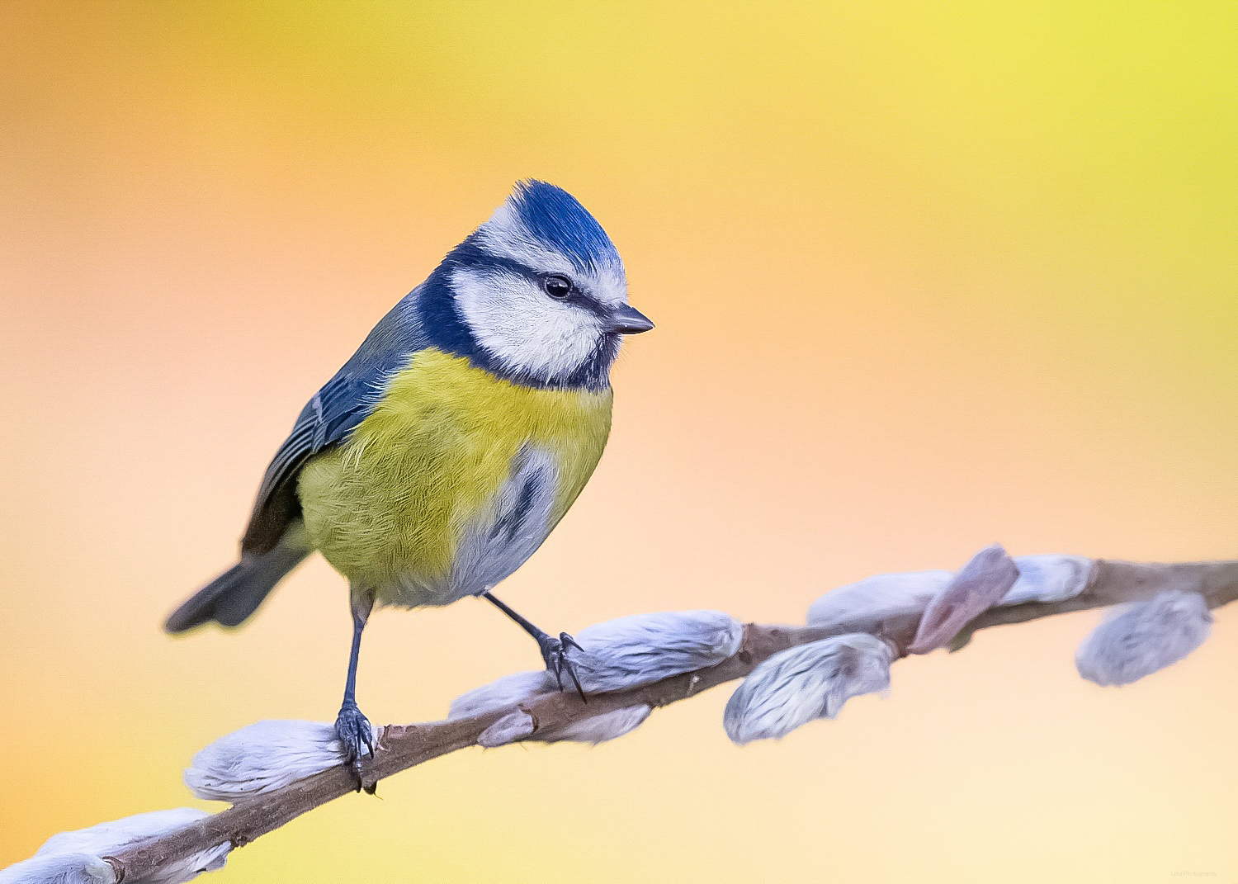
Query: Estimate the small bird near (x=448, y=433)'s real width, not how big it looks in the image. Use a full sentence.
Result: From the image, the width of the small bird near (x=448, y=433) is estimated at 6.1 cm.
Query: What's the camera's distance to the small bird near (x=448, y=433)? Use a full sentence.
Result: Measured from the camera, the small bird near (x=448, y=433) is 25.2 cm away.
